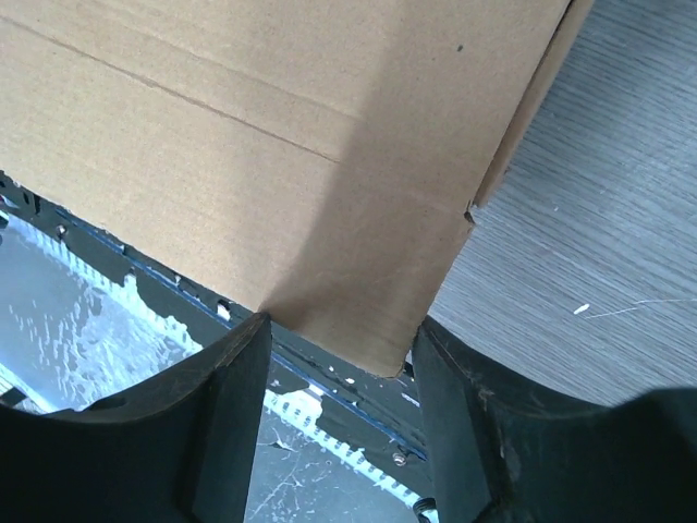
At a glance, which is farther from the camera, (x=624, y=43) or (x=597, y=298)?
(x=597, y=298)

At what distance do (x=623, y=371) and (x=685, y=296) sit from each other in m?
0.050

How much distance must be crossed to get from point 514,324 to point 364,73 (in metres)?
0.171

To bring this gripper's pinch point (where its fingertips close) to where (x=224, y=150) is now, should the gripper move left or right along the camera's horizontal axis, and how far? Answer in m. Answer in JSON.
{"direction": "left", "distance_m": 0.034}

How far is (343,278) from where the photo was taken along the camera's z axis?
131mm

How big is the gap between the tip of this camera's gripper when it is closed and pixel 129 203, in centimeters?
8.4

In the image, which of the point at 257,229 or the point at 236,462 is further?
the point at 257,229

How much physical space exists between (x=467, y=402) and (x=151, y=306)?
35.7cm

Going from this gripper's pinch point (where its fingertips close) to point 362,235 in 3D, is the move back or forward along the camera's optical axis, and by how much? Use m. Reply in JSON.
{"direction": "back", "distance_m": 0.025}

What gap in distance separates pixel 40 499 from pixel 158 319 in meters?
0.368

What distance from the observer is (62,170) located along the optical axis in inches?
6.16

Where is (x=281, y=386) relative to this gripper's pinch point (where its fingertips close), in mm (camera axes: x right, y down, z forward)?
(-48, 79, 198)

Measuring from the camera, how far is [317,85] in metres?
0.114

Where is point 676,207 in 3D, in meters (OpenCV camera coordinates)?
(0.136, -0.024, 0.173)

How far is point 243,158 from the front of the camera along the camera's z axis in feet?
0.422

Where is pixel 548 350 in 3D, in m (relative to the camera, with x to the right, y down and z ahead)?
(0.111, 0.045, 0.229)

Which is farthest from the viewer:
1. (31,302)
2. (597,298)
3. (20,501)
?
(31,302)

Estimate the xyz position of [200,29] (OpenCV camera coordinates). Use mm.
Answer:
(-40, -67, 120)

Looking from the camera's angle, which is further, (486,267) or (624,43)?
(486,267)

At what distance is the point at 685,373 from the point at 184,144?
24.2 cm

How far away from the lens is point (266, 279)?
0.140 metres

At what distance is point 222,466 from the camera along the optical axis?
3.61 inches

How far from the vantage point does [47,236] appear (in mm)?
405

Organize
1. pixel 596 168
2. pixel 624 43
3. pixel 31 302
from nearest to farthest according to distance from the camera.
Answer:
pixel 624 43 < pixel 596 168 < pixel 31 302

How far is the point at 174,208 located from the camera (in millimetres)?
144

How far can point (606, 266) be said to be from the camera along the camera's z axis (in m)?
0.196

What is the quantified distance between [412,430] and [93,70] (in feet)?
0.920
